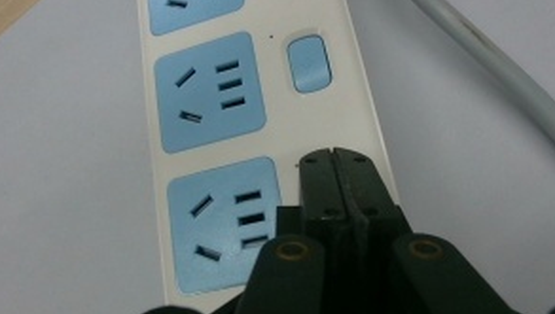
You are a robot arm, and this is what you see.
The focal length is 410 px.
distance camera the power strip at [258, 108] 12.3 cm
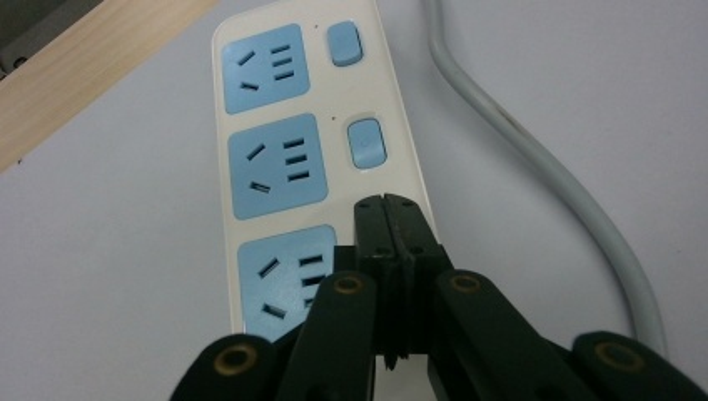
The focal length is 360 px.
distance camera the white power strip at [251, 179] 12.8 cm
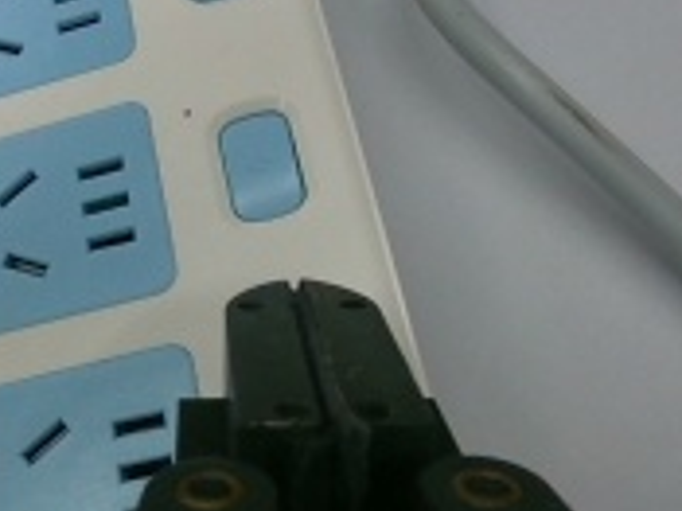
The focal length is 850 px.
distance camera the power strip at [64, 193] 13.1 cm
